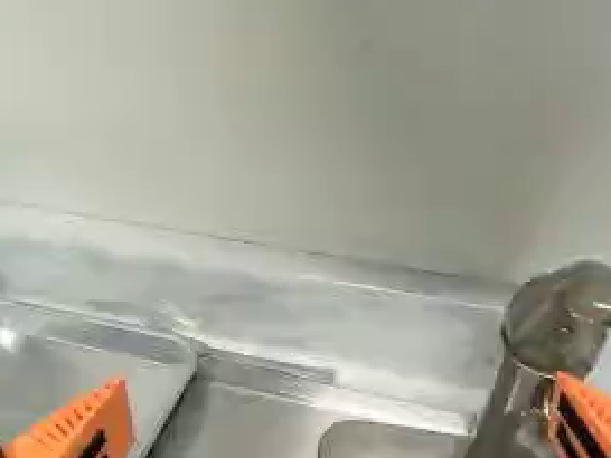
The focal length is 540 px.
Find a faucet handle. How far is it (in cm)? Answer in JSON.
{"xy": [562, 313], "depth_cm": 24.7}
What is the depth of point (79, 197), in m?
0.46
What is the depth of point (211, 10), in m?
0.31
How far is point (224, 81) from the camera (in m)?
0.34
